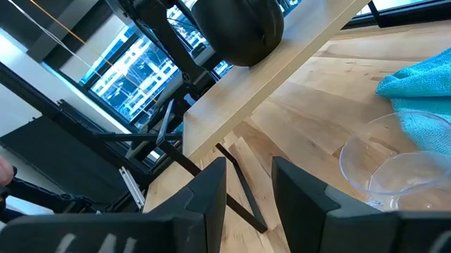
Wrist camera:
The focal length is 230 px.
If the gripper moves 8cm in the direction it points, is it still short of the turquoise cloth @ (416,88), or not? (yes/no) yes
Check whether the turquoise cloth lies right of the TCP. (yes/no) yes
